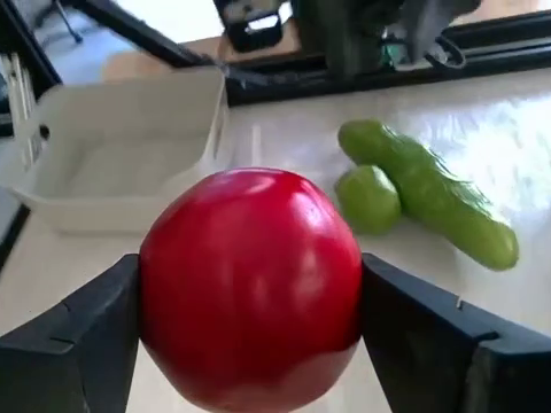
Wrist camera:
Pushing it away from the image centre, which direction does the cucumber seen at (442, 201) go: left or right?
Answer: right
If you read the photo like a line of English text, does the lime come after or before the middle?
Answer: after
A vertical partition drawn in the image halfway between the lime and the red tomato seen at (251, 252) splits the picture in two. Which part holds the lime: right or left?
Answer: right
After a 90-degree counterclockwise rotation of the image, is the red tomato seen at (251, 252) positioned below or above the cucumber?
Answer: below
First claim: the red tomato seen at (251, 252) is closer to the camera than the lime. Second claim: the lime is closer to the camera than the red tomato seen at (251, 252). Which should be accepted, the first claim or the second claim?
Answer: the first claim
